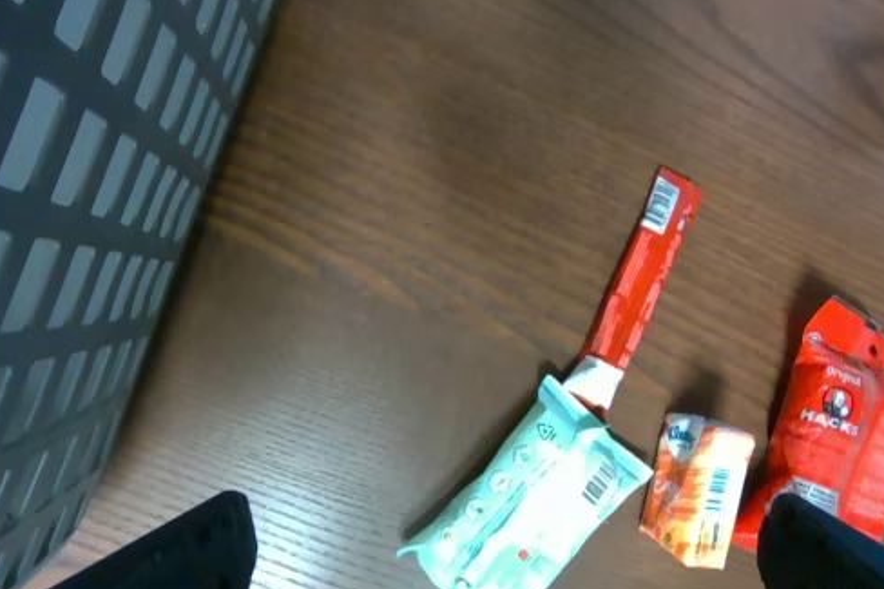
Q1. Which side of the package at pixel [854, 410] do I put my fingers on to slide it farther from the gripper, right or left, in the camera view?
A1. left

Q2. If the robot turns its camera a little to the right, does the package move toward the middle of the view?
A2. yes

